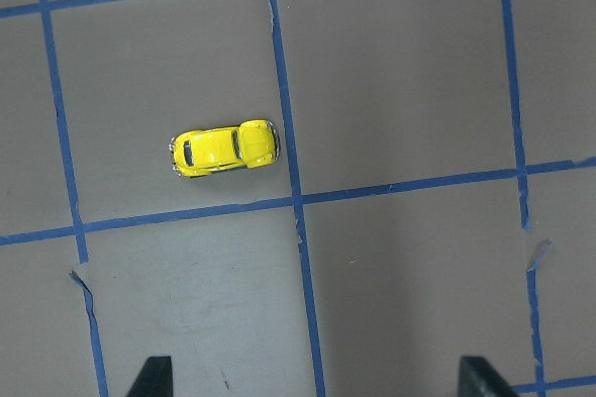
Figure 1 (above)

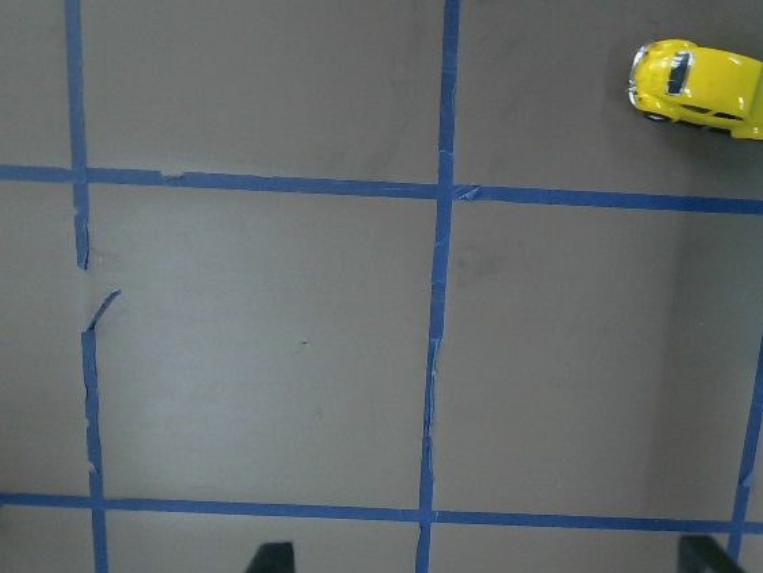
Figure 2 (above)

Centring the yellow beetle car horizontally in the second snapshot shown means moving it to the left.
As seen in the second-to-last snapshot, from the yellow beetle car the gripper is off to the right.
